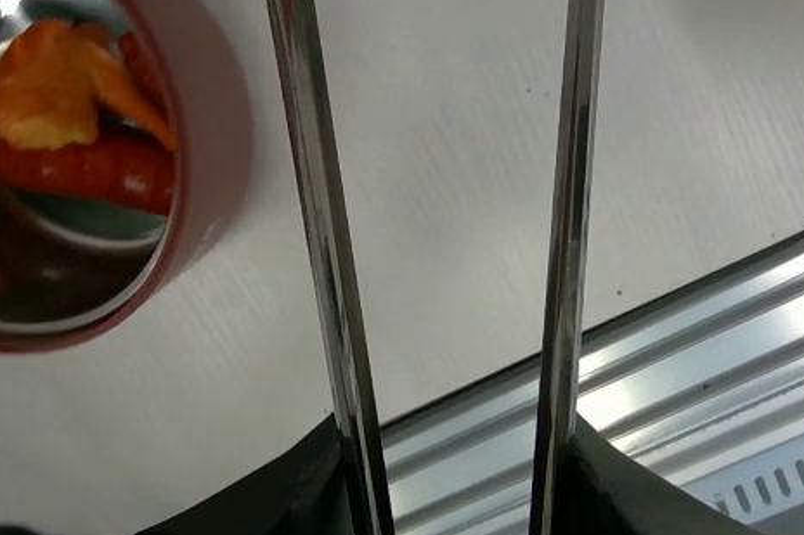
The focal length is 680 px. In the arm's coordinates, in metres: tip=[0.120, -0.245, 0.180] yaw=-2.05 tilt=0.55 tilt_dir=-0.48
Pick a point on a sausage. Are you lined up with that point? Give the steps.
Sausage: pixel (123, 170)
Where the gripper would land: (461, 250)
Gap right in the image ≈ -0.133 m
Gap up in the image ≈ 0.042 m
Image right, in the arm's axes = (cos(yaw), sin(yaw)) = (cos(-2.05), sin(-2.05)) = (-0.461, -0.887)
Image up, in the arm's axes = (-sin(yaw), cos(yaw)) = (0.887, -0.461)
Move = gap right × image right + gap up × image up = -0.133 × (-0.461, -0.887) + 0.042 × (0.887, -0.461) = (0.099, 0.099) m
Target = tip + move = (0.120, -0.245) + (0.099, 0.099) = (0.219, -0.146) m
Length of the move = √(0.099² + 0.099²) = 0.140 m
Lined up (within 0.02 m)? 0.140 ≥ 0.02, so no
